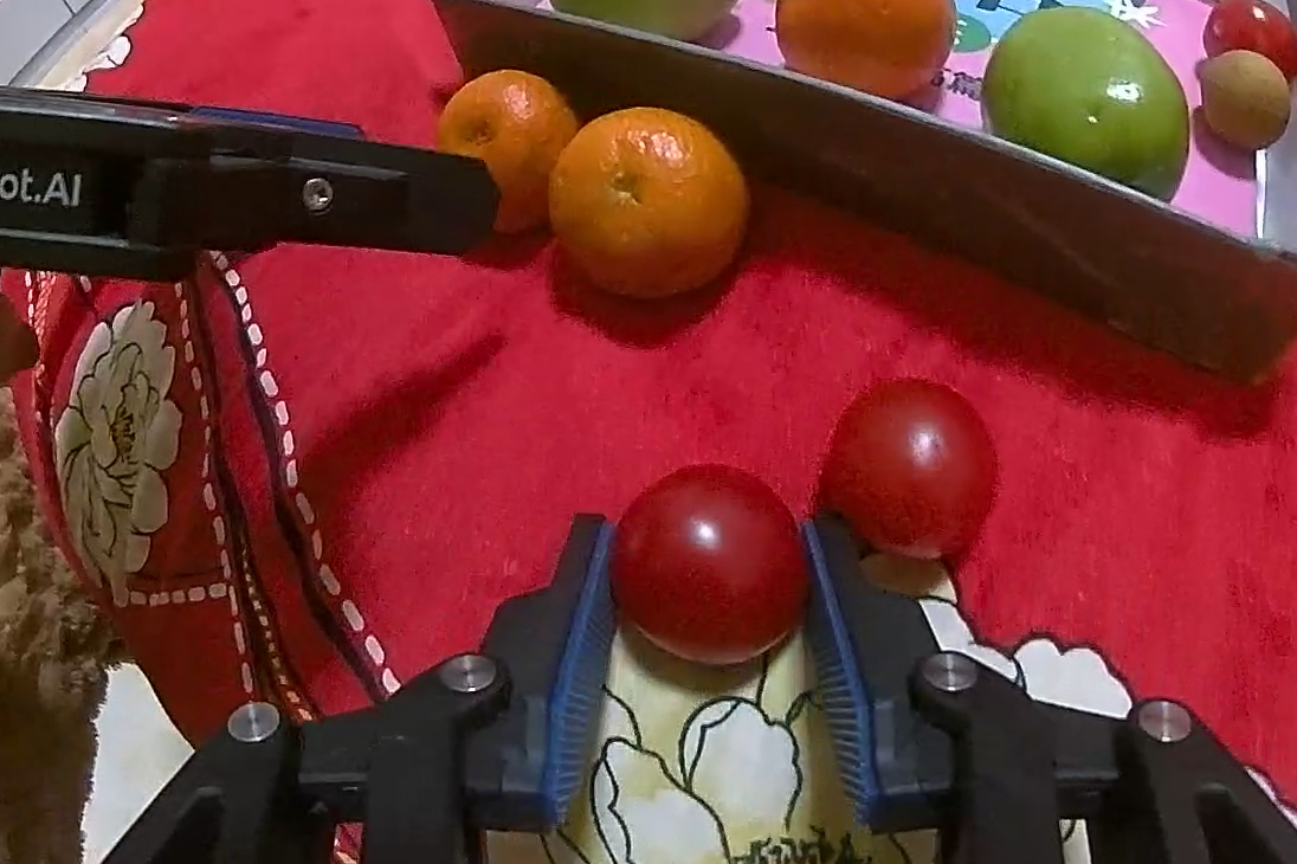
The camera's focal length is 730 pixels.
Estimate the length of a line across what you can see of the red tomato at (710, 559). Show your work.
Real span ≈ 3.1 cm
Edges: (710, 465), (710, 663)
Apparent span = 663 - 465 = 198 px
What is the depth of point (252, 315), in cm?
16.4
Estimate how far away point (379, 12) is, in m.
0.230
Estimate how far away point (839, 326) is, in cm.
14.2
